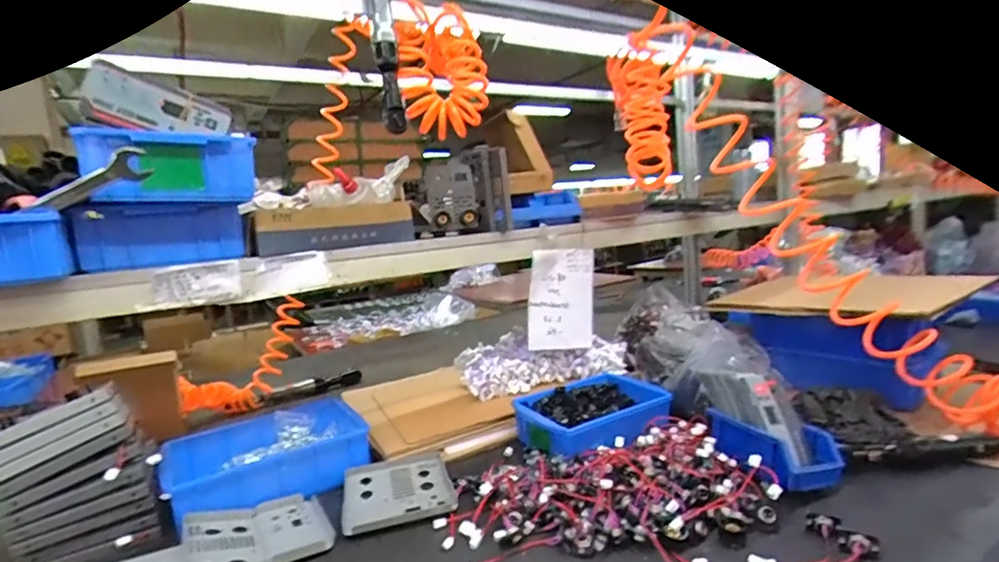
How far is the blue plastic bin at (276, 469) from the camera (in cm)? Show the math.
Endpoints: (161, 491), (368, 432)
Real span ≈ 35.9 cm
Span in pixels = sqrt((368 - 161)^2 + (491 - 432)^2) = 215 px
Focal length ≈ 510 px
Depth = focal length * real span / span in pixels = 510 * 35.9 / 215 = 85.2 cm
